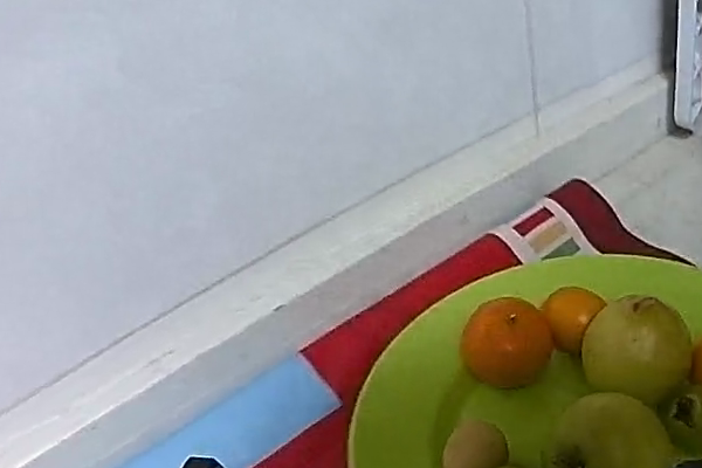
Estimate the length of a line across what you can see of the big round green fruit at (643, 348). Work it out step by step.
Actual size ~ 4.7 cm
Edges: (586, 332), (691, 363)
Size in pixels = sqrt((691 - 586)**2 + (363 - 332)**2) = 109 px
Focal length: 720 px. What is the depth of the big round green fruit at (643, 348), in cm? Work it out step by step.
Depth = focal length * actual size / size in pixels = 720 * 4.7 / 109 = 31.0 cm
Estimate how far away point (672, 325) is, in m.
0.292
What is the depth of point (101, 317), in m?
0.294
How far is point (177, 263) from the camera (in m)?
0.311
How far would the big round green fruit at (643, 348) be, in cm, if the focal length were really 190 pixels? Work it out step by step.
Depth = focal length * actual size / size in pixels = 190 * 4.7 / 109 = 8.2 cm
